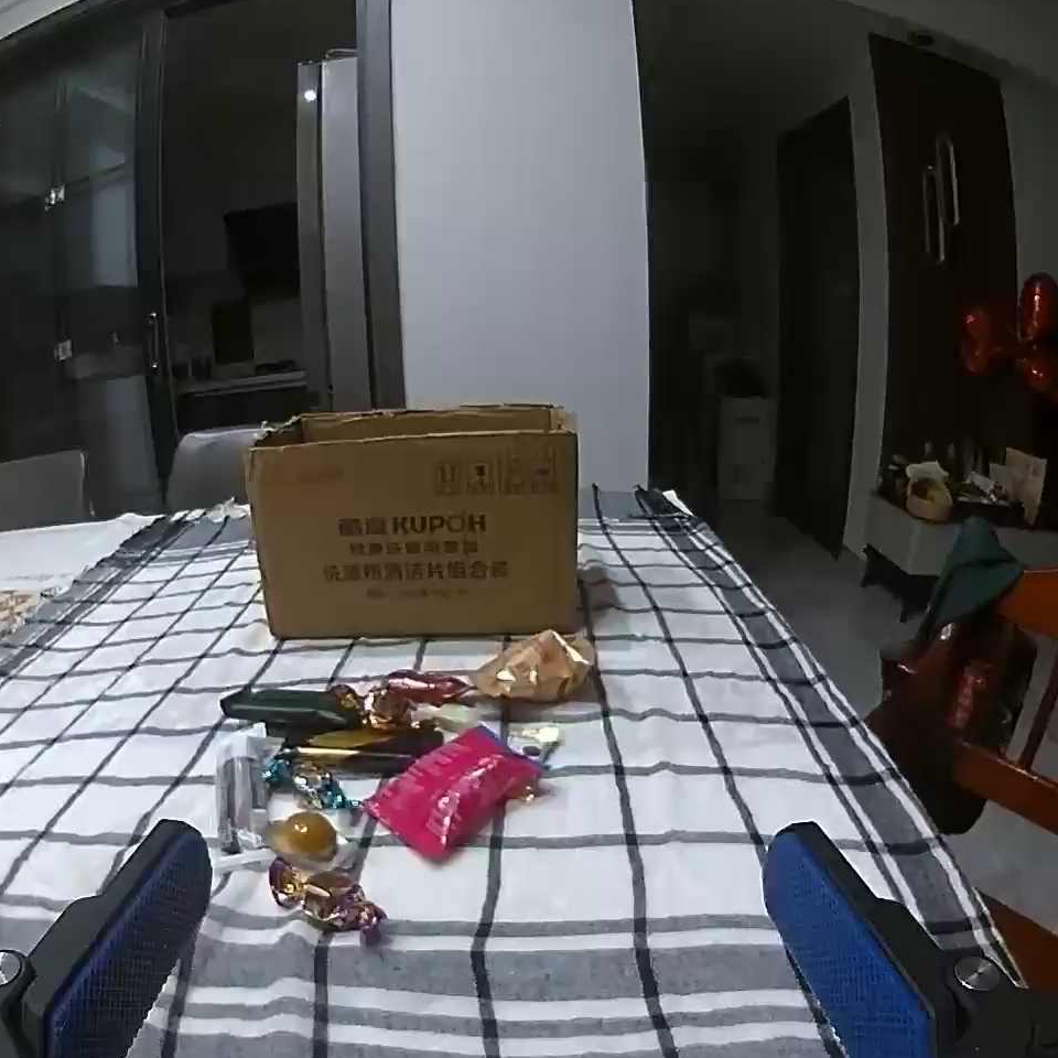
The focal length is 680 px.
- Can u tell how long the gold packet at (539, 666) is
a) 3.5 cm
b) 6.8 cm
- b)
- Ignore everything else; how wide is the gold packet at (539, 666)?
a) 9.1 cm
b) 13.6 cm
c) 4.1 cm
d) 6.1 cm
- c)
- In the actual world, the checked tablecloth at (477, 967) is how far from the pink packet at (453, 788)?
a) 17.8 cm
b) 34.8 cm
c) 9.1 cm
d) 68.2 cm
- c)
- Camera-to-pink packet at (453, 788) range?
a) 59.9 cm
b) 30.6 cm
c) 117.3 cm
d) 229.7 cm
- b)
- the open cardboard box at (417, 525) how wide
a) 23.0 cm
b) 38.6 cm
c) 13.7 cm
- a)
